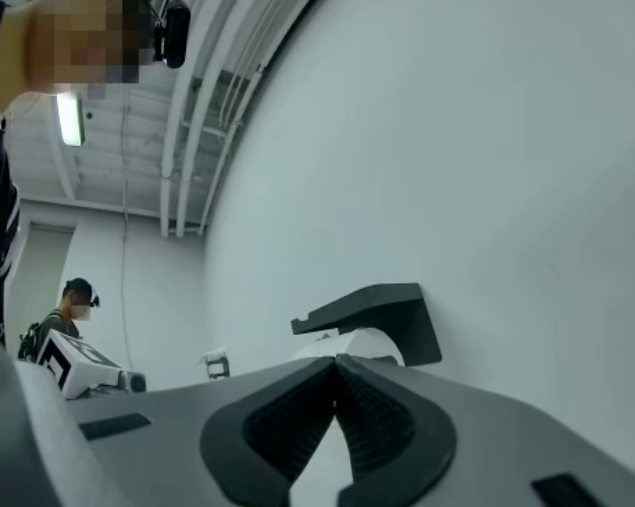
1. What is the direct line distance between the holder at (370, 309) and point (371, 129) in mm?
302
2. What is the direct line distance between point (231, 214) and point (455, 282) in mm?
1194
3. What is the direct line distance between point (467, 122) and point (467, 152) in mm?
41
